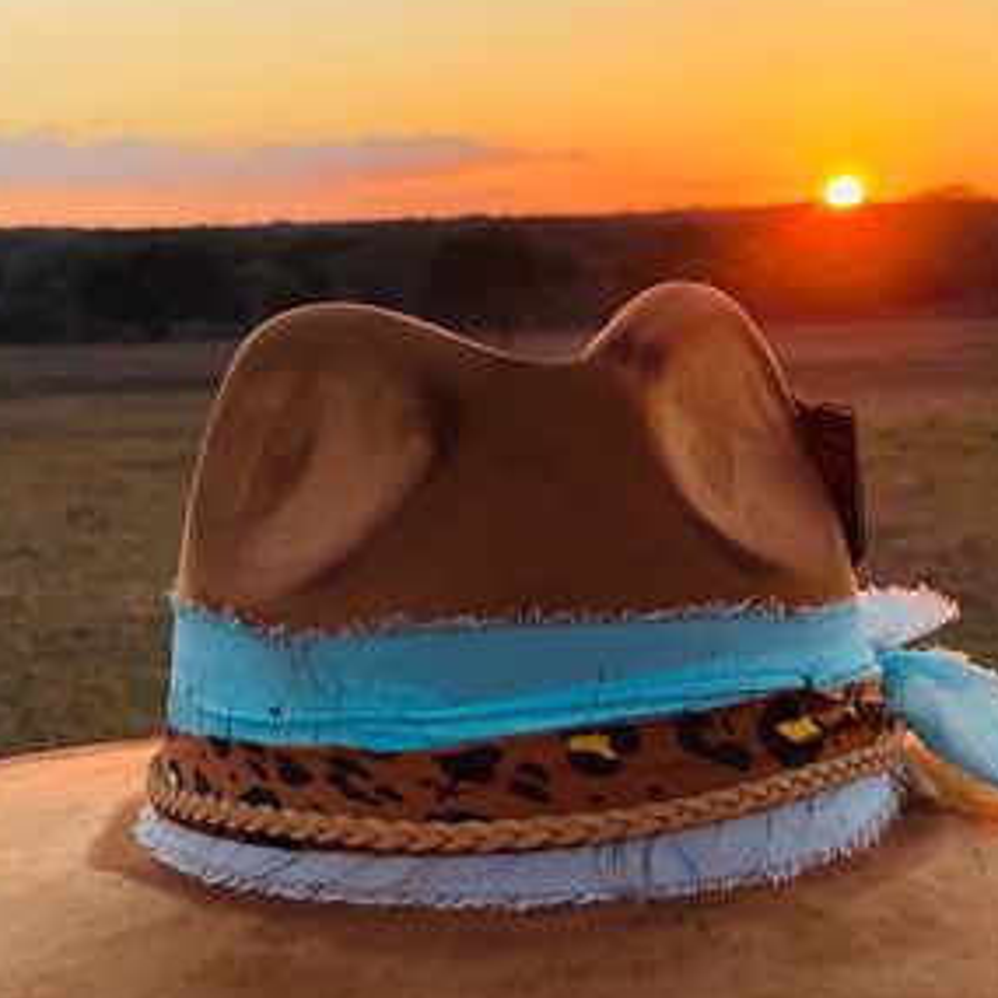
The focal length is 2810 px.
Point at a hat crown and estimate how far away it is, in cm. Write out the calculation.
Position in the image: (509, 470)
Edge pixels: (194, 484), (817, 463)
Apparent span = √((817 − 194)² + (484 − 463)²) = 623 px
Physical span ≈ 15.3 cm
Depth = focal length × physical span / apparent span = 2810 × 15.3 / 623 = 69.0 cm
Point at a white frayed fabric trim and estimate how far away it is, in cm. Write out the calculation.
Position in the image: (555, 863)
Edge pixels: (155, 856), (891, 821)
Apparent span = √((891 − 155)² + (856 − 821)²) = 737 px
Physical span ≈ 18.0 cm
Depth = focal length × physical span / apparent span = 2810 × 18.0 / 737 = 68.6 cm
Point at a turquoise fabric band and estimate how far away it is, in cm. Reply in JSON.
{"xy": [625, 681], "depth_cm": 67.0}
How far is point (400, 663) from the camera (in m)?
0.670
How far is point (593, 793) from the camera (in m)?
0.674
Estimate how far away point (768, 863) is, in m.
0.693
